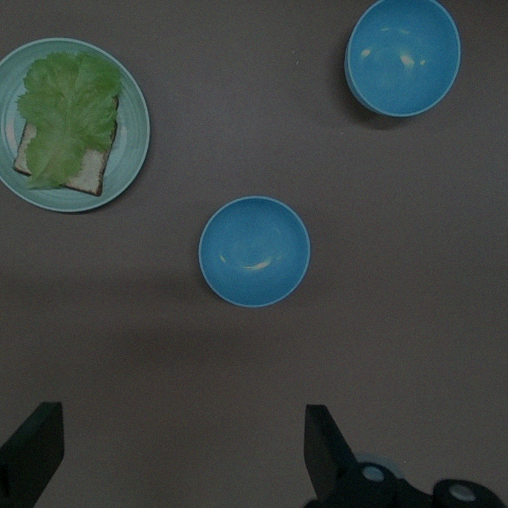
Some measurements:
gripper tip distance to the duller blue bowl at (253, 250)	38.1 centimetres
